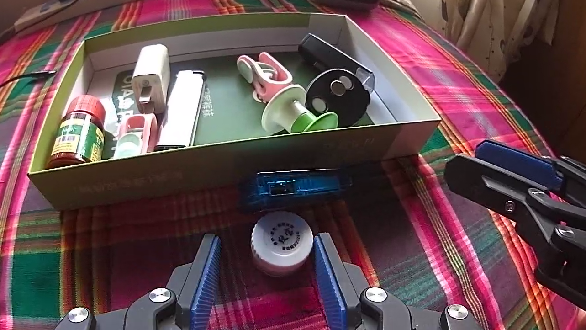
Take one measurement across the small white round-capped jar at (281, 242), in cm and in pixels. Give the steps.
Actual size ≈ 2.8 cm
Edges: (281, 211), (281, 276)
Size in the image = 276 − 211 = 65 px
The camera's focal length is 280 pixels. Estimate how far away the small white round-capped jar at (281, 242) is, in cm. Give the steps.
Depth = focal length × actual size / size in the image = 280 × 2.8 / 65 = 12.1 cm
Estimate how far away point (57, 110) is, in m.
0.138
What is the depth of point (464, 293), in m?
0.119
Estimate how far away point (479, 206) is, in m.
0.157
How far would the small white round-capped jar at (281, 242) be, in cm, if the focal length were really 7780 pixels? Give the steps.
Depth = focal length × actual size / size in the image = 7780 × 2.8 / 65 = 335.1 cm
